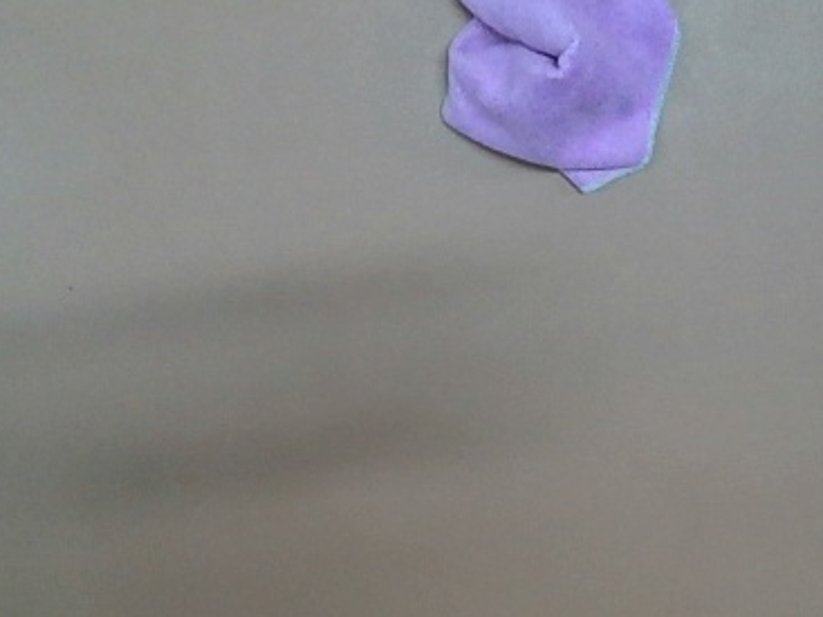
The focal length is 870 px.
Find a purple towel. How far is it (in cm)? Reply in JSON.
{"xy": [563, 54], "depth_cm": 50.6}
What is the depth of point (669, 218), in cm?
57.4
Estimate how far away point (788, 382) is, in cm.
60.2
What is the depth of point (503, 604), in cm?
64.3
